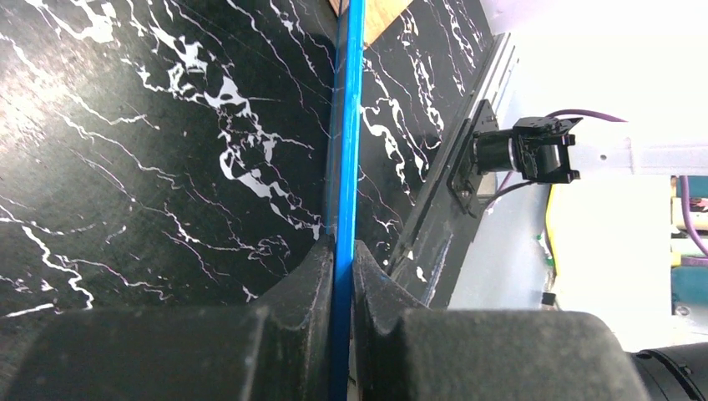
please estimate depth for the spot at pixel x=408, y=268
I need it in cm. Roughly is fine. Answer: roughly 44 centimetres
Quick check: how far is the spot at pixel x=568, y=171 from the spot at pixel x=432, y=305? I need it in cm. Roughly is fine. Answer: roughly 24 centimetres
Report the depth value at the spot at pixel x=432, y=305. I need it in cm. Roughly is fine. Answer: roughly 47 centimetres
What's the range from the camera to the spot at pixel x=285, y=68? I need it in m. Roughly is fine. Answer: roughly 0.30 metres
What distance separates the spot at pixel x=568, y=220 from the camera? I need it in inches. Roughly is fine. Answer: roughly 37 inches
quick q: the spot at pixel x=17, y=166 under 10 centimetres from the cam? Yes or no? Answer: no
